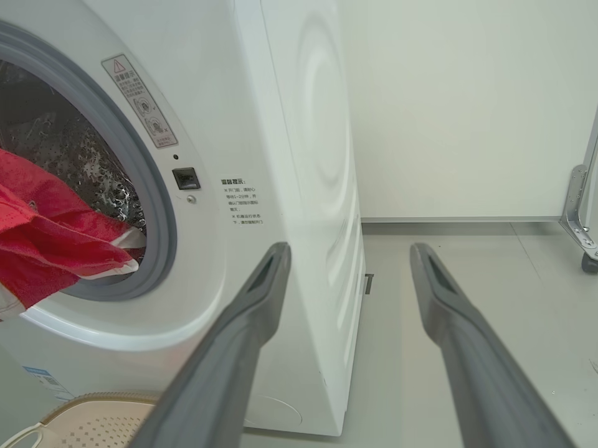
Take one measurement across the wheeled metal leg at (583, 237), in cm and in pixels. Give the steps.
True size ~ 25.7 cm
Opposite edges: (570, 180), (591, 272)
Apparent size = sqrt((591 - 570)**2 + (272 - 180)**2) = 94 px
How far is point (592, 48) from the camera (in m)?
0.66
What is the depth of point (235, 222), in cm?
28.9
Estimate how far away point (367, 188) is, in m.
0.92
